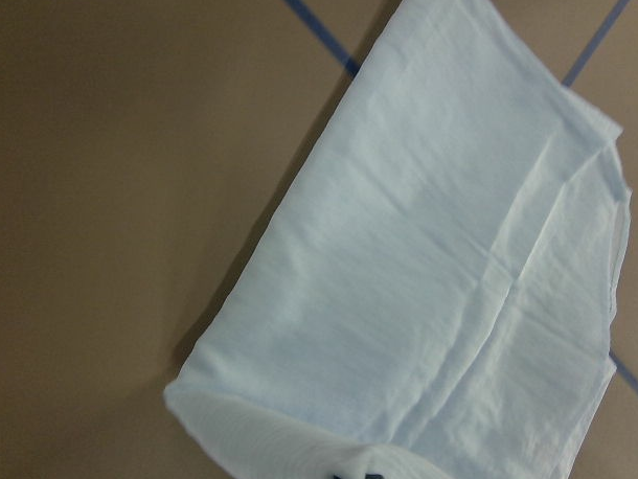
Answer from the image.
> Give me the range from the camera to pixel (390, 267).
0.371 m
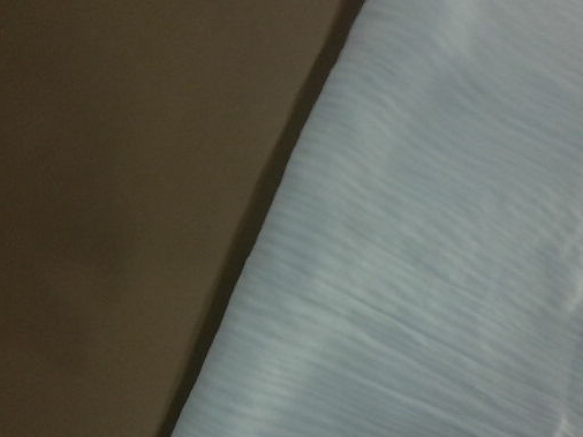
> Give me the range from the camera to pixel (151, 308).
0.205 m
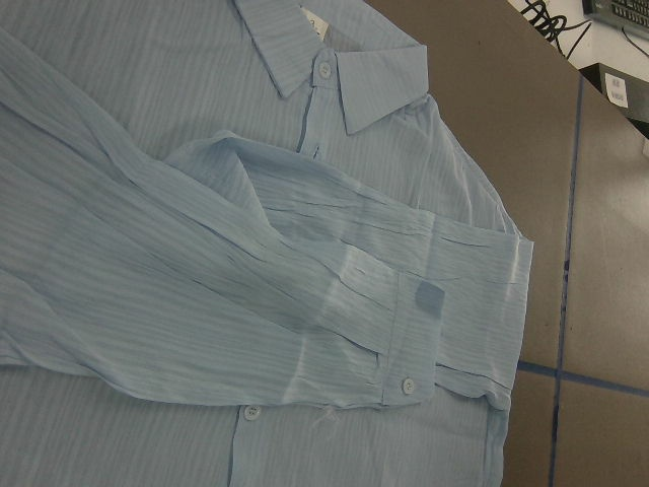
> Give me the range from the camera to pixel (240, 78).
0.326 m
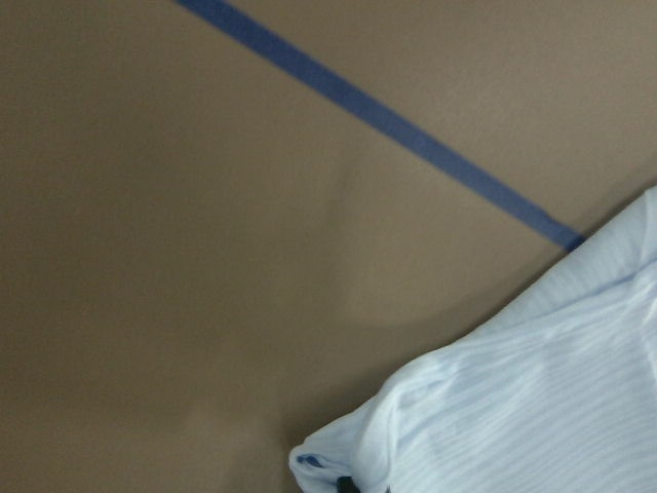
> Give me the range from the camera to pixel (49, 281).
0.152 m
